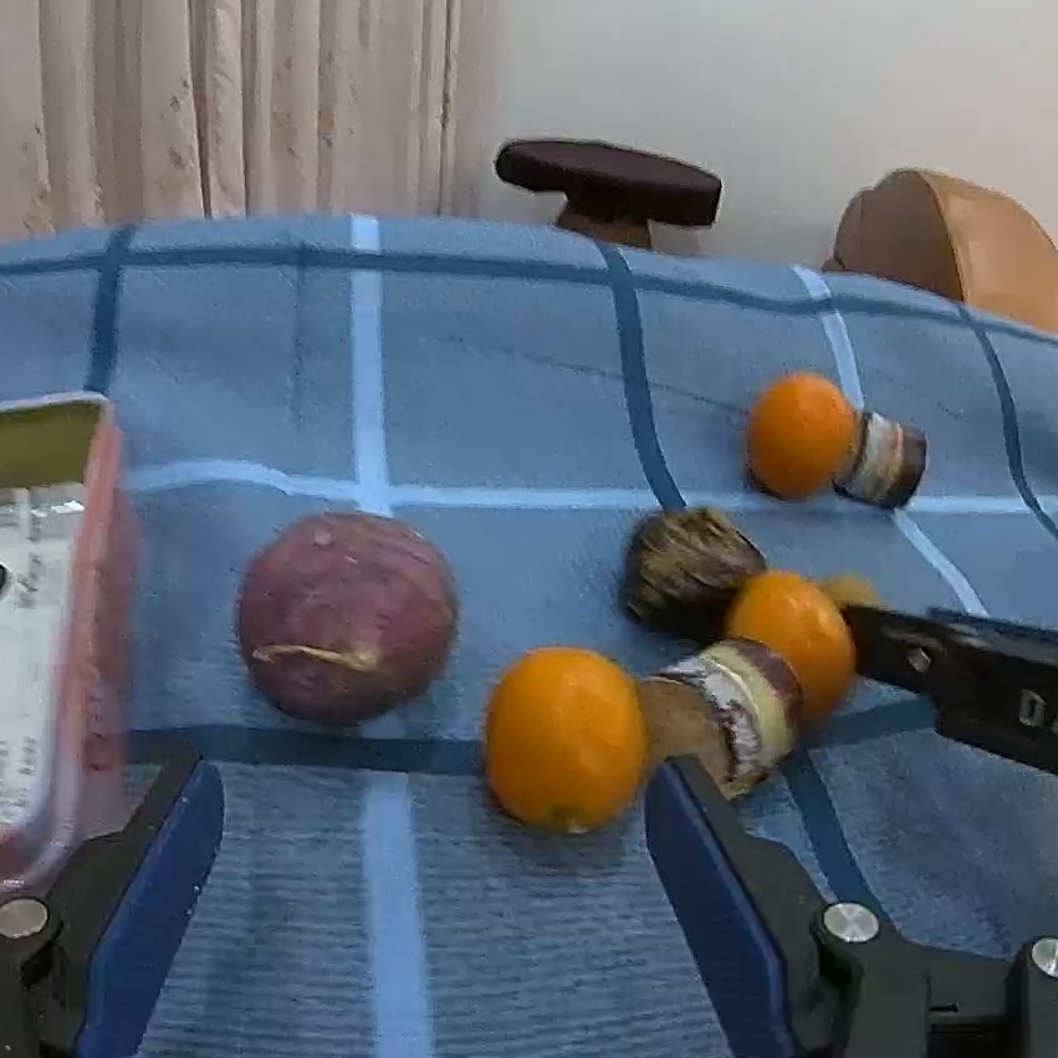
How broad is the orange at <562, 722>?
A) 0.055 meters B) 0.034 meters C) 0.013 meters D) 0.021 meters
B
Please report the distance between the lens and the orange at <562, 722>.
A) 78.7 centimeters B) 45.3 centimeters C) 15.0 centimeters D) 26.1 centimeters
C
